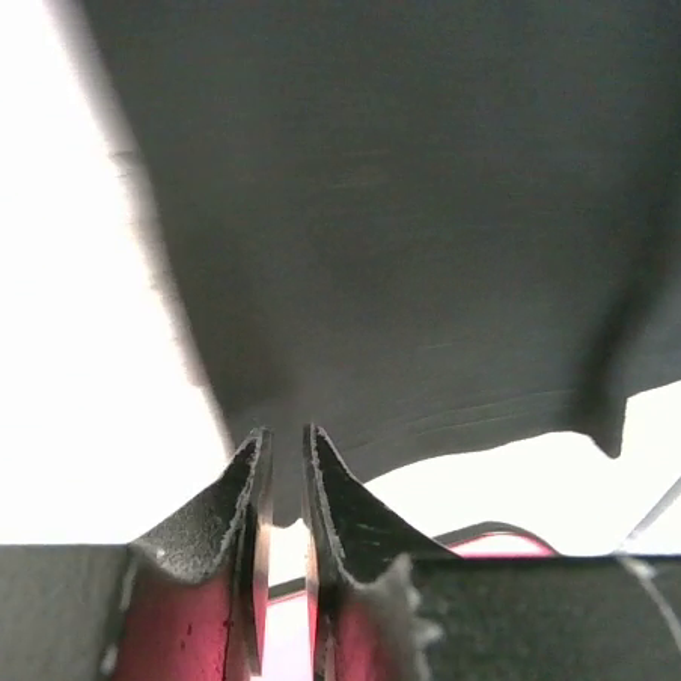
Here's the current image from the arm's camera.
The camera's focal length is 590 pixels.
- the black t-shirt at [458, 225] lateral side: Right
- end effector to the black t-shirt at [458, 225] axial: 4.0 centimeters
